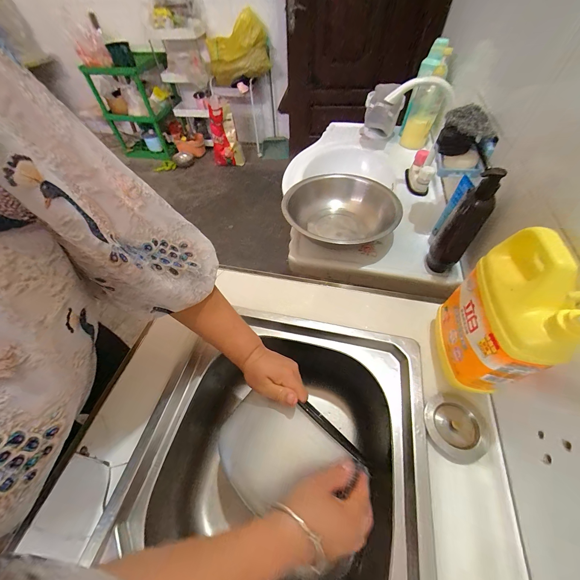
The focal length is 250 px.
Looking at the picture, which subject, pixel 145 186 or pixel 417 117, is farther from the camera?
pixel 417 117

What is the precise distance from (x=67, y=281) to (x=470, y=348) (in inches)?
18.33

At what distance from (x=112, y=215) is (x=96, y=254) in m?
0.056

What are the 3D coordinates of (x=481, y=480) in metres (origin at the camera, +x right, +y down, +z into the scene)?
(0.252, 0.251, 0.332)

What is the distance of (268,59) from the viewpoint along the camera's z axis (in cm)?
179.1

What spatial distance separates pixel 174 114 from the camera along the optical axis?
230.1 cm

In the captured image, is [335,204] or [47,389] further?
[335,204]

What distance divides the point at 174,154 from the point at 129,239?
2.544m

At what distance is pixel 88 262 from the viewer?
25.7cm

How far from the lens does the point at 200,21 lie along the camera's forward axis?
5.615ft

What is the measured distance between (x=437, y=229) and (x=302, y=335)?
40.2cm

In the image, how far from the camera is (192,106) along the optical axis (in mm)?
2284

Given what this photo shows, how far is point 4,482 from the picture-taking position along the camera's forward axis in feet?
0.581

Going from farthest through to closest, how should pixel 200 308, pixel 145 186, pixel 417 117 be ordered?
1. pixel 417 117
2. pixel 200 308
3. pixel 145 186

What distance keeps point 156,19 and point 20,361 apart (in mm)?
2591

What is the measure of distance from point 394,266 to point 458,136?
10.98 inches

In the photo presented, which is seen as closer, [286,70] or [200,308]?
[200,308]

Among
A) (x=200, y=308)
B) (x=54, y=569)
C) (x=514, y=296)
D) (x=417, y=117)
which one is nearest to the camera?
(x=54, y=569)

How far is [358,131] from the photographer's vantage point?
0.959 metres

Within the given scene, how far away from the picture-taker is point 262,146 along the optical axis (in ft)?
8.128

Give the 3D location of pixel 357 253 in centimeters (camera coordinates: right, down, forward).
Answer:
(16.3, -8.9, 61.1)

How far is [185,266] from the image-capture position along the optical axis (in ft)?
1.084

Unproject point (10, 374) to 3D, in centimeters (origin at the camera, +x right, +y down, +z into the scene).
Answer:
(-20.3, 6.1, 18.4)
